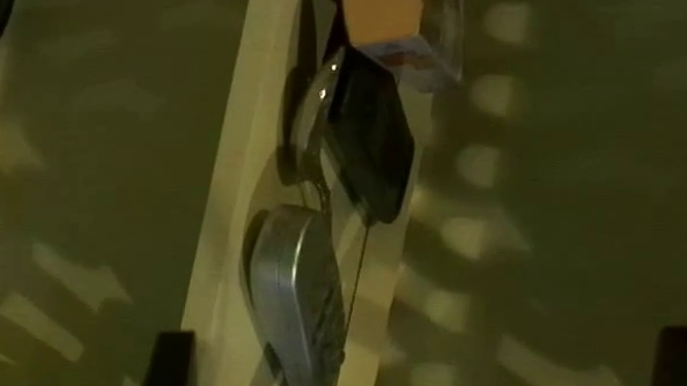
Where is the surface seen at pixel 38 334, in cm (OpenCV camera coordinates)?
(-21.0, 9.7, 56.4)

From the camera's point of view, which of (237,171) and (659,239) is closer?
(237,171)

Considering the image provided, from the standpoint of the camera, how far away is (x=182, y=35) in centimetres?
57.3

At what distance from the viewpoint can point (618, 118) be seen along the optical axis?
0.498 metres

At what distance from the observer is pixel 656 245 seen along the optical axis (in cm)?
48.3

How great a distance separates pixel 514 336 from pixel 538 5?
0.195 metres

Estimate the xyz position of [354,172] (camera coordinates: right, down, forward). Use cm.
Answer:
(0.5, -1.0, 41.7)

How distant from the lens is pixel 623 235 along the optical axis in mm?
488

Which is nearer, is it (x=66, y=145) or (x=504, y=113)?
(x=504, y=113)

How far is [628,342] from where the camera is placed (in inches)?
18.86

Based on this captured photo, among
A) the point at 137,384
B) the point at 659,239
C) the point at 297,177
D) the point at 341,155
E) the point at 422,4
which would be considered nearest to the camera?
the point at 422,4

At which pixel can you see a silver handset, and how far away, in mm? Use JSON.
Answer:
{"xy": [298, 309], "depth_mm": 319}

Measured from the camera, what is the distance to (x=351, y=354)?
0.501m

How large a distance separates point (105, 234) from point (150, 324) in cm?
7.1

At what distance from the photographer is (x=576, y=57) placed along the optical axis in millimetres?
509

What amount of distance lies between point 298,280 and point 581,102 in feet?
0.849

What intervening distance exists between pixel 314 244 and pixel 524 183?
0.217m

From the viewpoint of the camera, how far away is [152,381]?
133 millimetres
